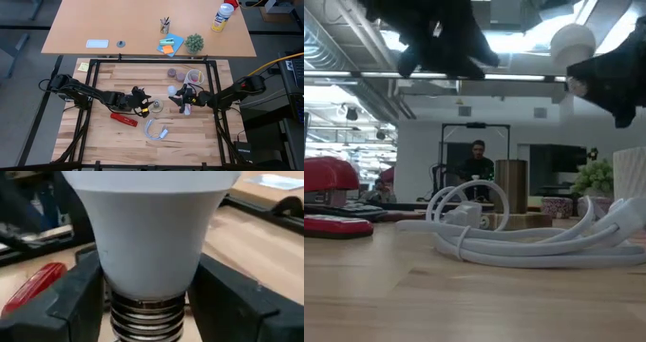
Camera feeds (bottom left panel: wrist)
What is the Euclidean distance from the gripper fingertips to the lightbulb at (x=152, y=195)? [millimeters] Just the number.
50

